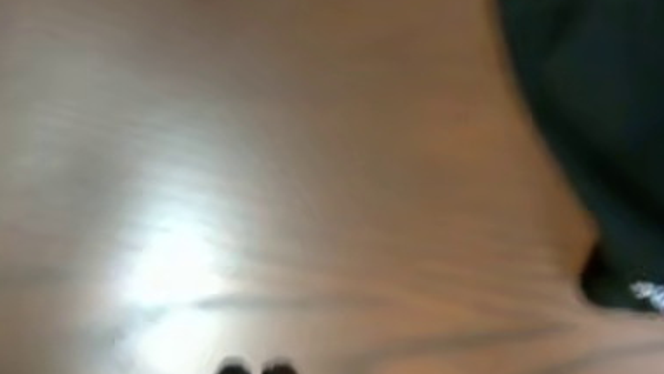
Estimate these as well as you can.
What's the depth of the surface at x=200, y=133 in this frame?
189 mm.
Checking: how far is the surface at x=265, y=106 from my camera right now?
190 mm.
What depth does the camera see the surface at x=312, y=254 at?
224 mm.
